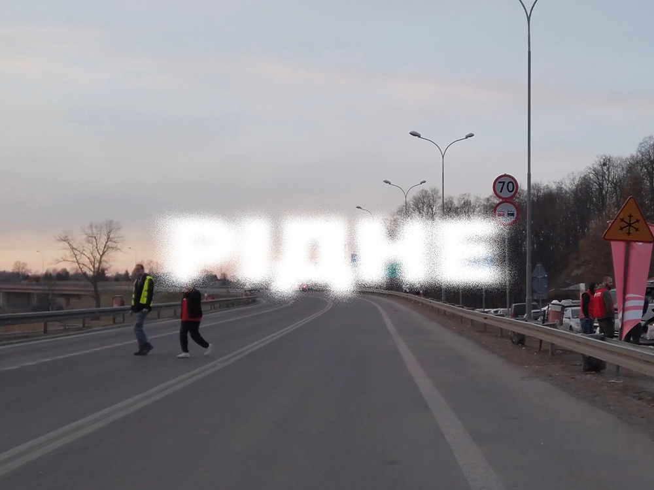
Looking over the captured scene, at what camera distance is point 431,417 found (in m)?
8.43

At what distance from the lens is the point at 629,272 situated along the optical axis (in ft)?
41.1

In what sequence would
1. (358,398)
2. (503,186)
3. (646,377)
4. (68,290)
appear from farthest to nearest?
(68,290) > (503,186) > (646,377) > (358,398)

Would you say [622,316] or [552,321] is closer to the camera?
[622,316]

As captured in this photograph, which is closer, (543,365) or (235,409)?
(235,409)

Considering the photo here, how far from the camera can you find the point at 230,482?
18.5ft

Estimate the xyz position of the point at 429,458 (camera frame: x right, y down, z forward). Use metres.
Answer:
(0.93, 1.94, 6.44)

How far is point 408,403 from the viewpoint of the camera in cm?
939

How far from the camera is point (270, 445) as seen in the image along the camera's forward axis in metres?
6.90

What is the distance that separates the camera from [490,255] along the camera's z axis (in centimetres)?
3017

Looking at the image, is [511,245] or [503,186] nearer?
[503,186]

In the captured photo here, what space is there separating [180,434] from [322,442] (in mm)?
1516

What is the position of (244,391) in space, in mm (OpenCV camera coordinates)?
(-1197, 2131, 10352)

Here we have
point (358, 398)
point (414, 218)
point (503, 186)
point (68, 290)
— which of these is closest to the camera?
point (358, 398)

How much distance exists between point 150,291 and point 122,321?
1506 centimetres

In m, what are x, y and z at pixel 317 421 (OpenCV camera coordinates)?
(-0.11, 2.02, 8.13)

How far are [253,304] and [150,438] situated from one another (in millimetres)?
48619

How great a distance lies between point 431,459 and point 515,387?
5.07 m

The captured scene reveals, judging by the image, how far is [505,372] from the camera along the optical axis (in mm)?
12852

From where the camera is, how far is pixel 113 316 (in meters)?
27.1

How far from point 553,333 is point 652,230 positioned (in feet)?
8.83

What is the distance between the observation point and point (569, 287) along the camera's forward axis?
210ft

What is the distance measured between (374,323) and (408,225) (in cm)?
2360
